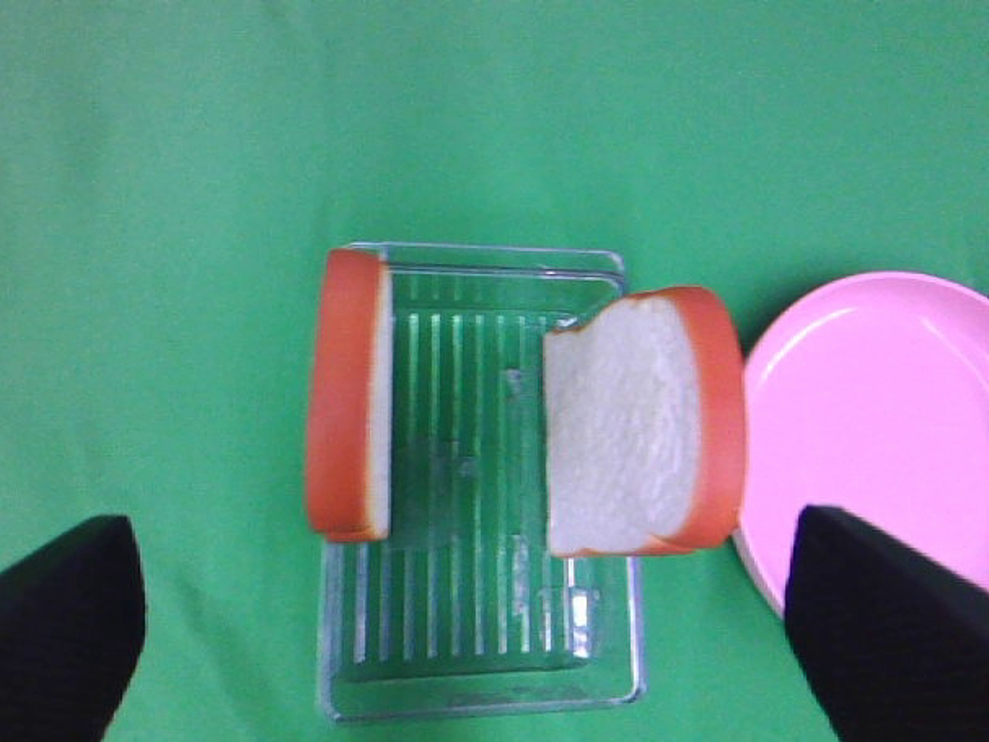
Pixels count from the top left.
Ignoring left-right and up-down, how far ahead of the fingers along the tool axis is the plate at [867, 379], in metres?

Approx. 0.295 metres.

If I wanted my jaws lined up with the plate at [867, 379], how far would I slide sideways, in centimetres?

It's 21.9 centimetres right.

